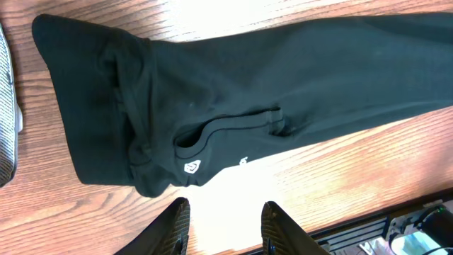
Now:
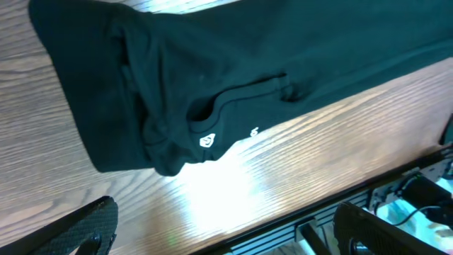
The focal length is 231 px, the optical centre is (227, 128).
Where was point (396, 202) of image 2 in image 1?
[415, 234]
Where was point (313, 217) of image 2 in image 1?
[327, 241]
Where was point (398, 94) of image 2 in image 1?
[423, 123]
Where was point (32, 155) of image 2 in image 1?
[63, 157]
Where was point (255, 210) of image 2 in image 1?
hidden
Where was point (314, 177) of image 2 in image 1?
[330, 200]
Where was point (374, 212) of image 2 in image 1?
[388, 242]
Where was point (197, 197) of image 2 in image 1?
[212, 211]
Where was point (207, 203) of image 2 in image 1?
[221, 217]
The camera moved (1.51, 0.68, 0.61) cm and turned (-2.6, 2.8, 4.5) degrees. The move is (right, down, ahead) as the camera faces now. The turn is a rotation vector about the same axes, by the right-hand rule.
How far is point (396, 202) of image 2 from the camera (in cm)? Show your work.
Same point in image 1: (415, 234)
Lens distortion: small
With the camera's turn undone = (415, 234) rotated by (2.6, -2.8, -4.5) degrees = (401, 204)
Shift in x = 401 - 396 = 5 px, too small to triangulate
Estimated depth ≈ 50.1 cm
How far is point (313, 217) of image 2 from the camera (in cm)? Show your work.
Same point in image 1: (327, 241)
Lens distortion: small
With the camera's turn undone = (327, 241) rotated by (2.6, -2.8, -4.5) degrees = (320, 219)
Shift in x = 320 - 313 = 7 px, too small to triangulate
Estimated depth ≈ 44.9 cm
